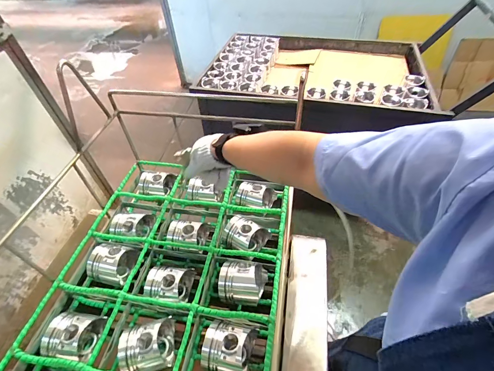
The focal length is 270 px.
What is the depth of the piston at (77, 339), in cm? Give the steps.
Edges: (42, 336), (99, 336)
Actual size ~ 11.8 cm
Size in the image = 99 - 42 = 57 px
Depth = focal length * actual size / size in the image = 270 * 11.8 / 57 = 55.9 cm
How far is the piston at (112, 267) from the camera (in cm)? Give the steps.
Edges: (88, 256), (132, 269)
Actual size ~ 10.9 cm
Size in the image = sqrt((132 - 88)**2 + (269 - 256)**2) = 46 px
Depth = focal length * actual size / size in the image = 270 * 10.9 / 46 = 64.0 cm
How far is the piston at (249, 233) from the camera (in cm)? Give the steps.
Edges: (225, 226), (264, 246)
Actual size ~ 11.1 cm
Size in the image = sqrt((264 - 225)**2 + (246 - 226)**2) = 44 px
Depth = focal length * actual size / size in the image = 270 * 11.1 / 44 = 68.1 cm
